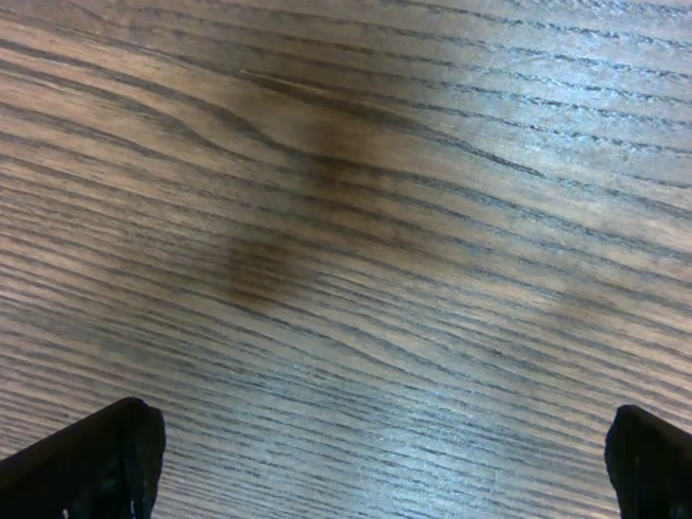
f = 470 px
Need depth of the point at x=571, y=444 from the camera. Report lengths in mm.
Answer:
~123 mm
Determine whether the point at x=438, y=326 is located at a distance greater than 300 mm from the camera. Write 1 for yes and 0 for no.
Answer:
0
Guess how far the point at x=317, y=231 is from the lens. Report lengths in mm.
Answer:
~119 mm
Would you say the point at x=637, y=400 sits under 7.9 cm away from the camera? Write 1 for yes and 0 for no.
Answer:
0
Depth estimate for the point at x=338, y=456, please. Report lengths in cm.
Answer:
~13.3 cm
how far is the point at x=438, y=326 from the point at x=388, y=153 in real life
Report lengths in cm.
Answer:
~4.6 cm
